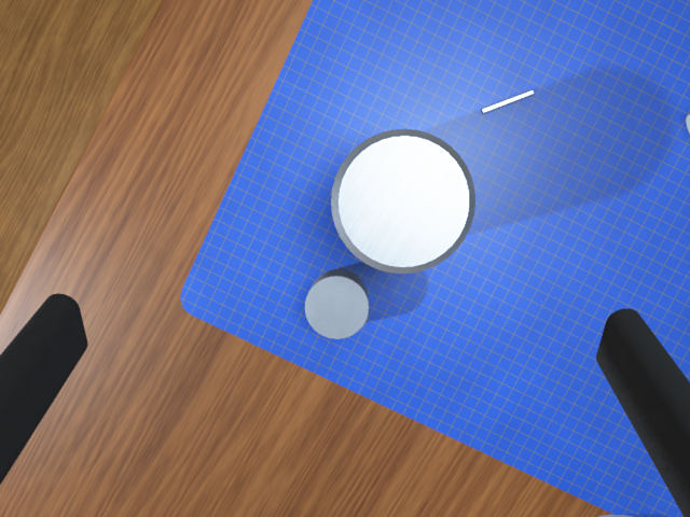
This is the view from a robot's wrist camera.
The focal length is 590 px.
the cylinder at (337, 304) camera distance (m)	0.382
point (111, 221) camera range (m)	0.415
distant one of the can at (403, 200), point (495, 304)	point (495, 304)
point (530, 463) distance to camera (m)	0.427
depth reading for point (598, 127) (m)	0.400
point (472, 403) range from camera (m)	0.423
